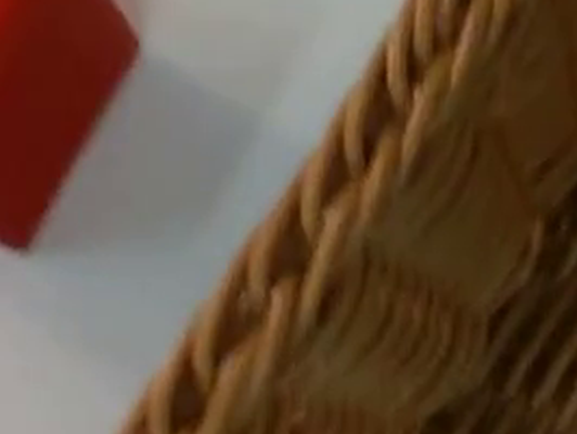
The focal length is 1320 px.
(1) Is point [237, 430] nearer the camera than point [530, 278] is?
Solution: yes
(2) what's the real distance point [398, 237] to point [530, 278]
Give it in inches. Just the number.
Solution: 1.7
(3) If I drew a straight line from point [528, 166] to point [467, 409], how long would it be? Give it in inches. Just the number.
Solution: 1.6
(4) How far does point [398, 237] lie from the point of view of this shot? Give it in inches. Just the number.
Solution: 7.3
